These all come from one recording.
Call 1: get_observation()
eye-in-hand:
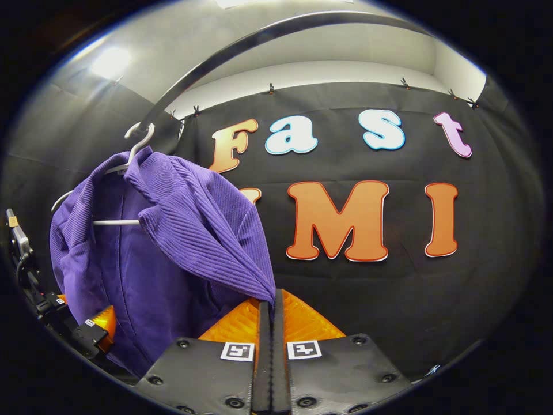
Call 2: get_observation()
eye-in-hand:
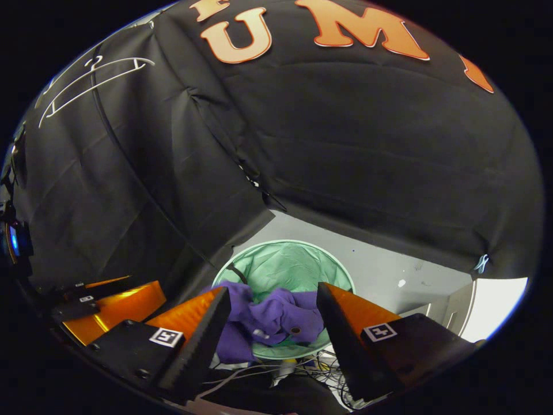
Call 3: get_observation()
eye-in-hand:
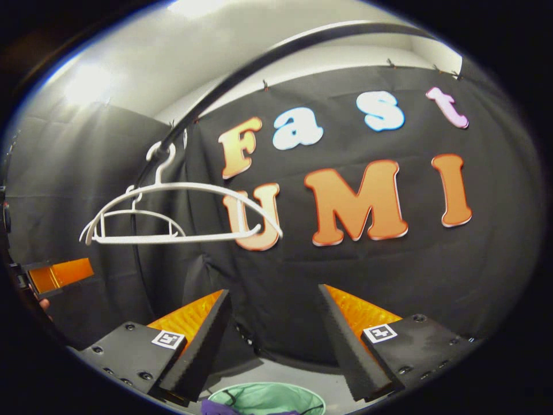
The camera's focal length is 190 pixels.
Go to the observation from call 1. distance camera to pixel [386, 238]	57 centimeters
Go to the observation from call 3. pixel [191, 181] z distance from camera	103 centimeters
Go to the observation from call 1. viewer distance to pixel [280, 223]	73 centimeters
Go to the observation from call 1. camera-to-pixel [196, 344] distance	6 centimeters
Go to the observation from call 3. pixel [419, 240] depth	54 centimeters
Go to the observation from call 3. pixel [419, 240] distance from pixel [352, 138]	54 centimeters
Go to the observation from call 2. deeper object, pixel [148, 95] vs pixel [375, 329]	Pixel [148, 95]
